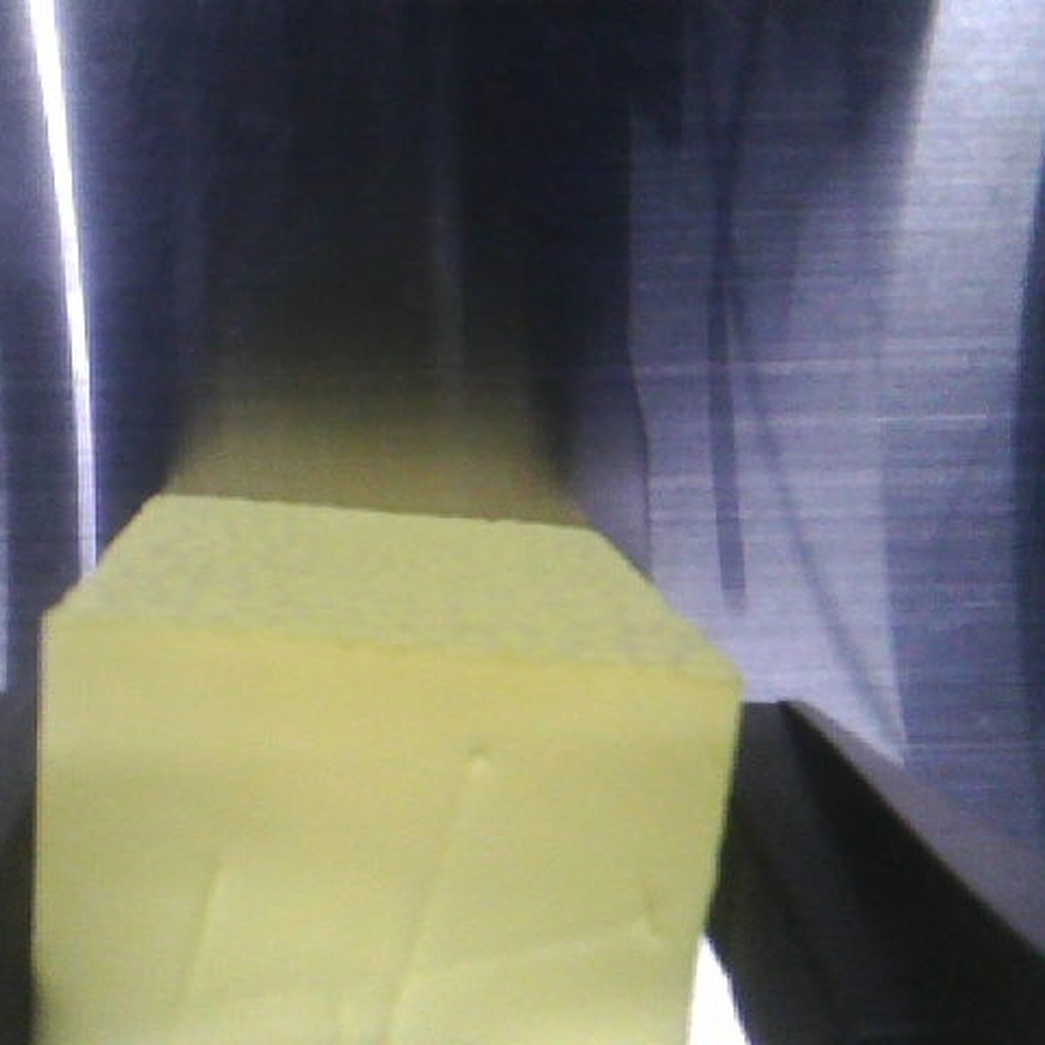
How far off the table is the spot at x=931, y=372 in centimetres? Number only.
0.0

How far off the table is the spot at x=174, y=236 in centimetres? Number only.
0.0

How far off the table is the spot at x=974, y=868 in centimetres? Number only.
6.7

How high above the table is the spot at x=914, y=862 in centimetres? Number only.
6.3

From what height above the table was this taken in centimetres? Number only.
13.7

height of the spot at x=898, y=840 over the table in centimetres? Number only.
6.0

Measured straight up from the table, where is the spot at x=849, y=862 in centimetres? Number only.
5.6

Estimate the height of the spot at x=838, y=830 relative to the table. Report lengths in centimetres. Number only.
5.2

